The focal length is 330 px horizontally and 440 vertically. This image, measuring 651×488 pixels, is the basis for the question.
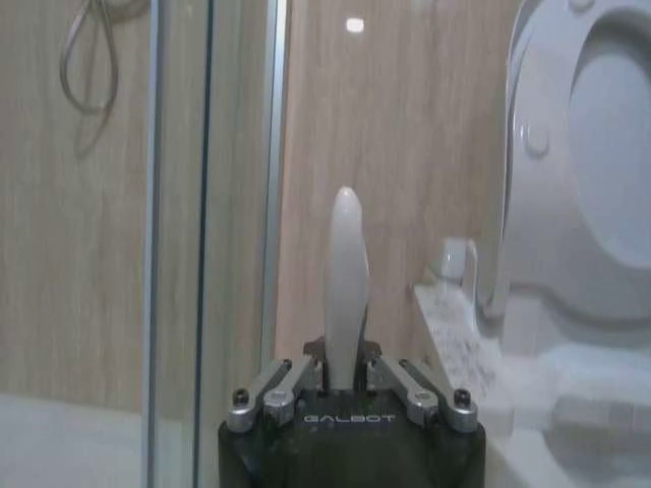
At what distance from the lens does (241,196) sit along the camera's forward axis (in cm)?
74.1

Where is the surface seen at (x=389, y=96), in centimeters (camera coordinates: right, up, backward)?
(15.0, 29.2, -84.9)

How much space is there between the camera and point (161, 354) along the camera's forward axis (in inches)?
18.42

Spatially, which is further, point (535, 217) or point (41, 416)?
point (41, 416)

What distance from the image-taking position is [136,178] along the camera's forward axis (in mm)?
883

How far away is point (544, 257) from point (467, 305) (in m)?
0.14

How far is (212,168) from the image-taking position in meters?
0.52

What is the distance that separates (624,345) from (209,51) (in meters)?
0.73

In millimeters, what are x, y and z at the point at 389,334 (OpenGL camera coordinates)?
(153, -169, -866)

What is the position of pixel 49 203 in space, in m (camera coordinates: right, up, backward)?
(-0.762, 0.091, -0.894)

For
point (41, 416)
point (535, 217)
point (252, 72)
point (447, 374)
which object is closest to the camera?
point (447, 374)

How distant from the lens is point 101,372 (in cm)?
91.4

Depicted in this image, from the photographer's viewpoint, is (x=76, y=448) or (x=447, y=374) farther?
(x=76, y=448)

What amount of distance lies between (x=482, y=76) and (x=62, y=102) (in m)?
1.10

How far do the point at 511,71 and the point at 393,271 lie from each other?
443 mm

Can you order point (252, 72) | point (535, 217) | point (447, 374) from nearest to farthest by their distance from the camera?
1. point (447, 374)
2. point (535, 217)
3. point (252, 72)

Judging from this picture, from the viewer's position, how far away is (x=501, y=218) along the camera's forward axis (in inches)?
19.44

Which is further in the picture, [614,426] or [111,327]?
[111,327]

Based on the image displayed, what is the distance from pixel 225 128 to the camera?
0.58 metres

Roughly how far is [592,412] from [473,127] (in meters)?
0.54

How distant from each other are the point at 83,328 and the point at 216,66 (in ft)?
2.42

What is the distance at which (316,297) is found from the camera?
2.877 ft

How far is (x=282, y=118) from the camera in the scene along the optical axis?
84.7cm
